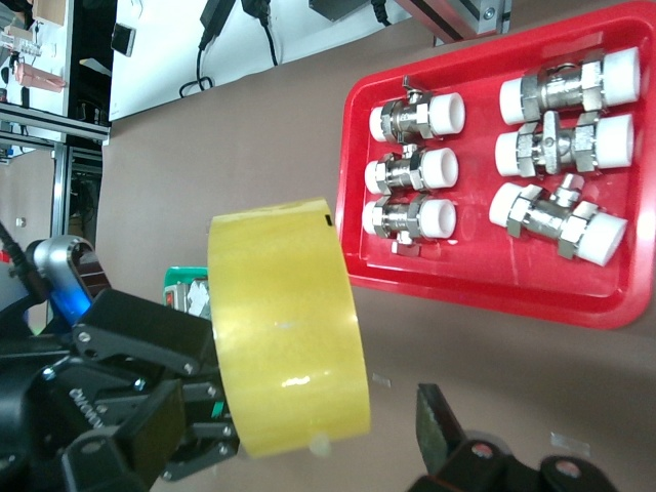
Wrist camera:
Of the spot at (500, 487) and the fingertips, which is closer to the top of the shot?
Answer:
the fingertips
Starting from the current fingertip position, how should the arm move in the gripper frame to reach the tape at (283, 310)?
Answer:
5 mm left, 42 mm up, 27 mm back
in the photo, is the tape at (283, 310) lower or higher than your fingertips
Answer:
higher
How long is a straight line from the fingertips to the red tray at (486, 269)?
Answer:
304 mm
